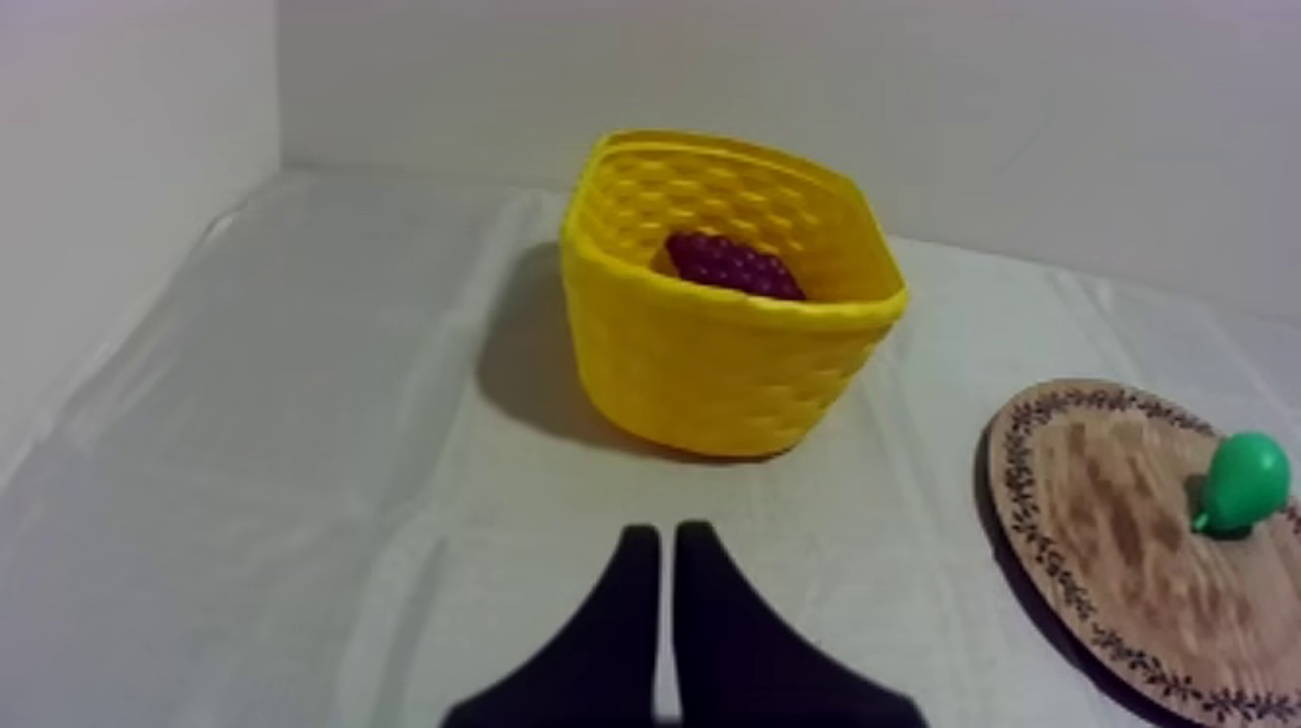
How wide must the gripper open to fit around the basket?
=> I'd put it at 170 mm.
